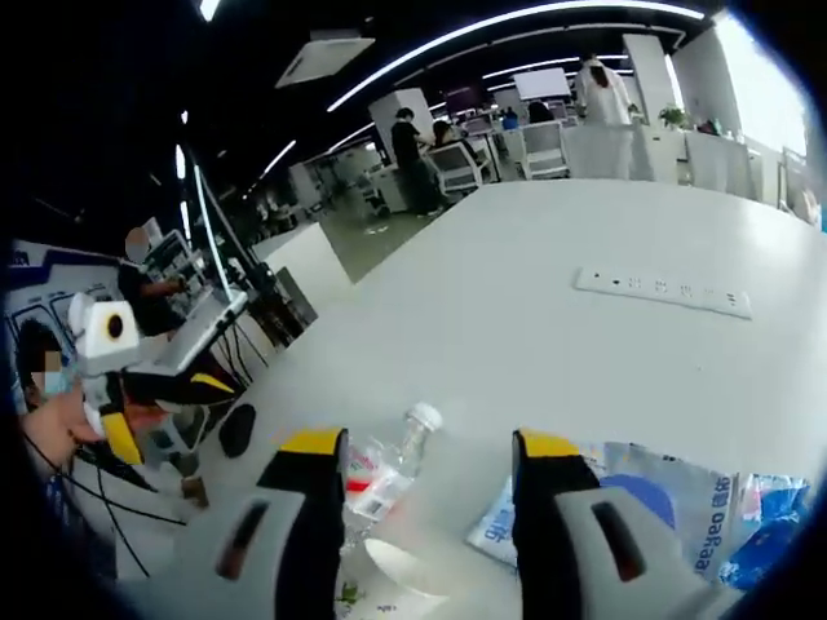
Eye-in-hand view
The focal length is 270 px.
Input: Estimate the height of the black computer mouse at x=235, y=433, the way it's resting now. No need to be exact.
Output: 22 millimetres
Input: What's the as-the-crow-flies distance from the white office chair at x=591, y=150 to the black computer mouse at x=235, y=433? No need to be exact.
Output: 1536 millimetres
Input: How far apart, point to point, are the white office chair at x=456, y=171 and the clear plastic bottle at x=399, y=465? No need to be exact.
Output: 2773 millimetres
